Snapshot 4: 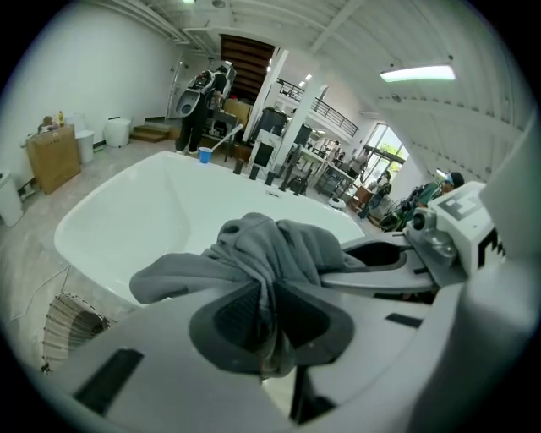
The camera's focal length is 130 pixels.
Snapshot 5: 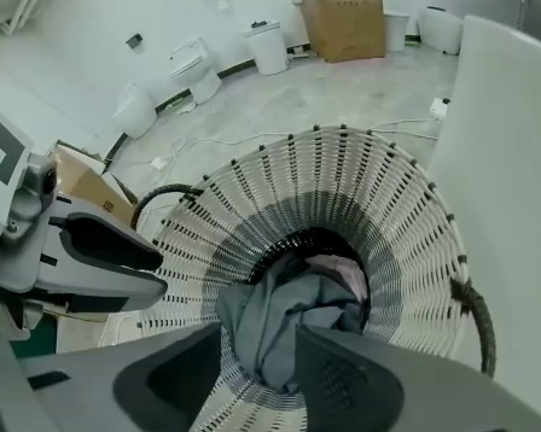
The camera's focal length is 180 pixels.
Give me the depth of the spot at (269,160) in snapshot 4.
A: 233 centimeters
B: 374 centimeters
A
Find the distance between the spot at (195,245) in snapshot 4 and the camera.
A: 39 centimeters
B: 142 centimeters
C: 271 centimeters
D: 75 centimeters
D
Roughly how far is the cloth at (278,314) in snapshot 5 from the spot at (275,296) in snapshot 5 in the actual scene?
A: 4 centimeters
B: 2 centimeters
A
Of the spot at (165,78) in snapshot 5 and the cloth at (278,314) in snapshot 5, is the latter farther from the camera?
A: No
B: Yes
A
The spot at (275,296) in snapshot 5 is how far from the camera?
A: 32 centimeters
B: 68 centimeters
A
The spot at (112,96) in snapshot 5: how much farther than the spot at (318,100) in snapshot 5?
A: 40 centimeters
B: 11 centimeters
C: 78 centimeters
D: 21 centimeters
C
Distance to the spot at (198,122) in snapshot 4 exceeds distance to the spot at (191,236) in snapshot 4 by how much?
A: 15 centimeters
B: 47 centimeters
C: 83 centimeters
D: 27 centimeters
C
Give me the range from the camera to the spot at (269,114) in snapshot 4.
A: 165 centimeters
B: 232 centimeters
B
